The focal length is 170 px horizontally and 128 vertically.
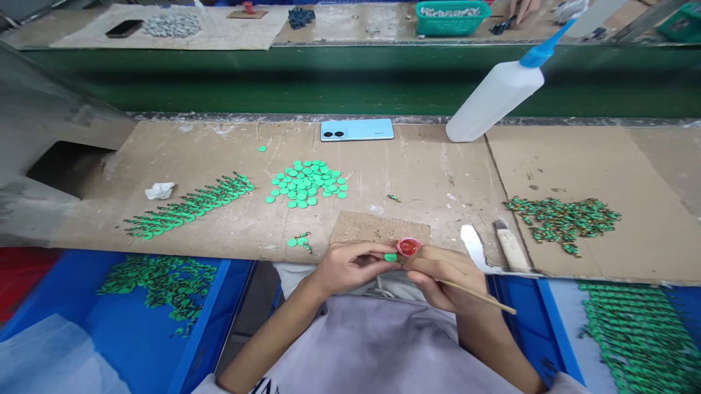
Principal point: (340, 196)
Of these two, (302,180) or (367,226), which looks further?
(302,180)

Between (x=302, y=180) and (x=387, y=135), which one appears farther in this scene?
(x=387, y=135)

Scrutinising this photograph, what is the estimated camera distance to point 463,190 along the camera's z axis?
1.093ft

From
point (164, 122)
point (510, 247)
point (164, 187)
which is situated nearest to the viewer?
point (510, 247)

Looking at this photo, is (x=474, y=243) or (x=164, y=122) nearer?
(x=474, y=243)

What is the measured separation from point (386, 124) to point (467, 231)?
33.2cm

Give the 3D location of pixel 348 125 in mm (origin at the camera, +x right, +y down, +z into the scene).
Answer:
(18, -214, 395)

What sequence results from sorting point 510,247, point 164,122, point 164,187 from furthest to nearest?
1. point 164,122
2. point 164,187
3. point 510,247

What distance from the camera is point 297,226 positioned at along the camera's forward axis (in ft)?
1.04

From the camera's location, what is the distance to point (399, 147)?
0.38 metres

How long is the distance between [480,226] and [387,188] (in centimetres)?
18.1

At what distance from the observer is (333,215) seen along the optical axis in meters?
0.32

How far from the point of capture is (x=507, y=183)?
0.34 metres

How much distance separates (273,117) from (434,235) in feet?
1.61

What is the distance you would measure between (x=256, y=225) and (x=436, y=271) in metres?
0.29

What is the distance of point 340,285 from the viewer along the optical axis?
226mm

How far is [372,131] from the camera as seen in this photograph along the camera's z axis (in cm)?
38.6

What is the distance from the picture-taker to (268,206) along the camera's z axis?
0.34m

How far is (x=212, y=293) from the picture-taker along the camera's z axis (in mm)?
375

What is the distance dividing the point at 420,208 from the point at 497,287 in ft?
1.40

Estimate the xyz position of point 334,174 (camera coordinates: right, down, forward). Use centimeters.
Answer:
(-1.4, -6.1, 35.3)

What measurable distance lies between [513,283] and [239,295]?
701 millimetres

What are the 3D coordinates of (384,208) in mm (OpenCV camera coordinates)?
(80, 28, 323)
